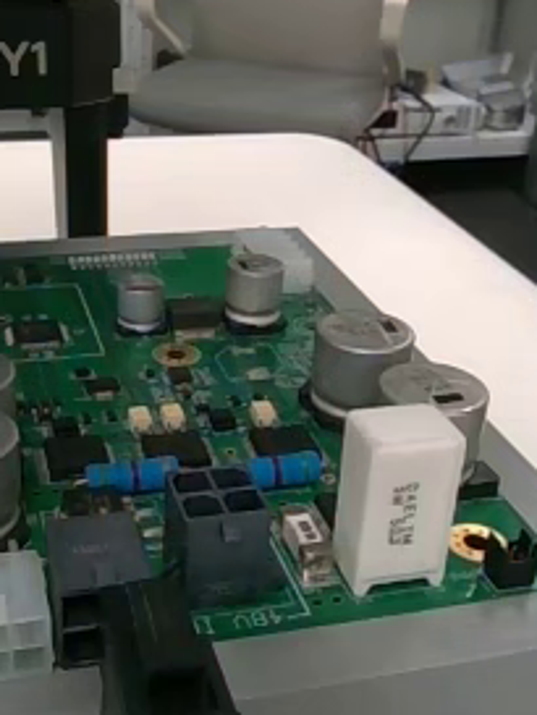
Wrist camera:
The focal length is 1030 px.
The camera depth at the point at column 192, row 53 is 219.7 centimetres.
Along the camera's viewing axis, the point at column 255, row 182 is 77.9 centimetres out.
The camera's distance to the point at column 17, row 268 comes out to 24.6 centimetres.
